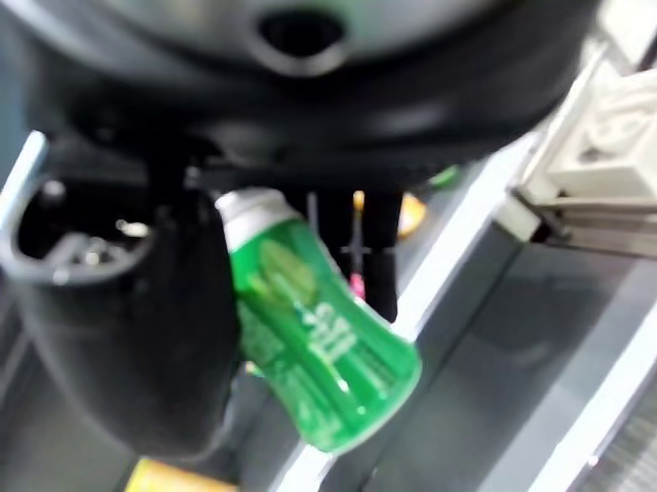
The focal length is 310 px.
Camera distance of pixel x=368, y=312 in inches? 3.8
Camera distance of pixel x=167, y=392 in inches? 2.5
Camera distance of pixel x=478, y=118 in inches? 2.2
